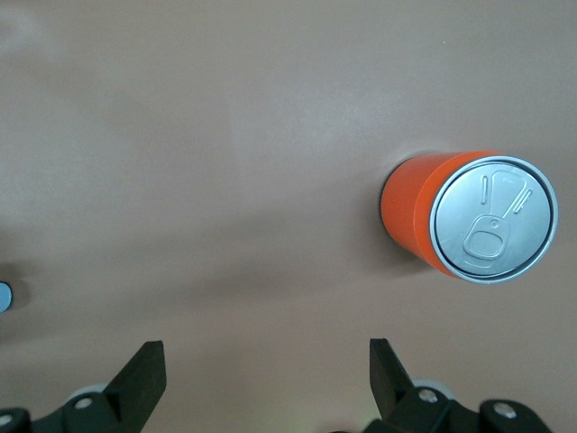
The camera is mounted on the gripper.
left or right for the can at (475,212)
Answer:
right
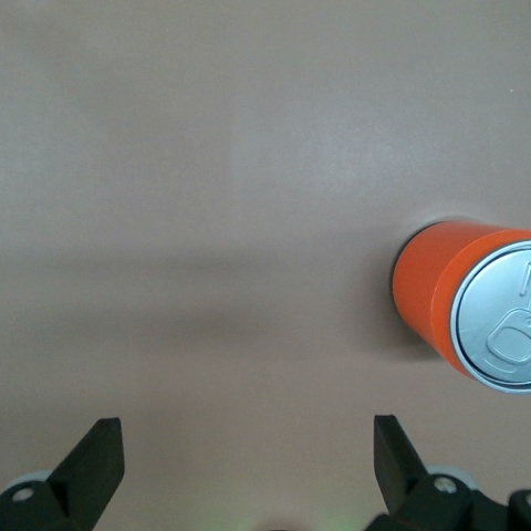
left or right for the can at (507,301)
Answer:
right
